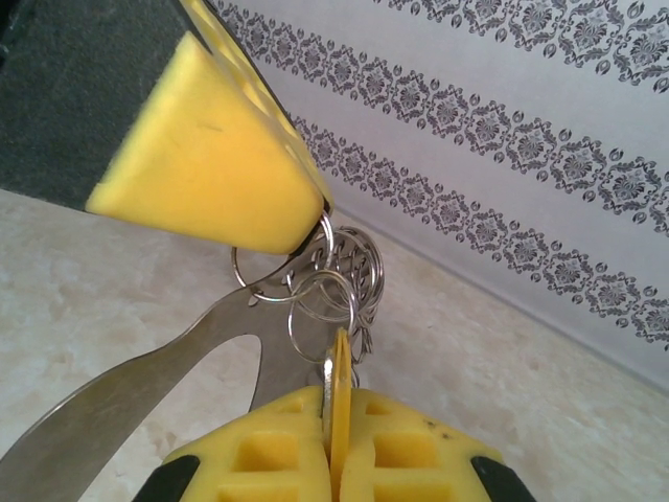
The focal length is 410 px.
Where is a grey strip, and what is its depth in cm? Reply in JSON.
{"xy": [628, 185], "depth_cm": 47.8}
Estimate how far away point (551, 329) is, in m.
0.561
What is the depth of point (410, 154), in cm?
62.0
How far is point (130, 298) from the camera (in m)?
0.449
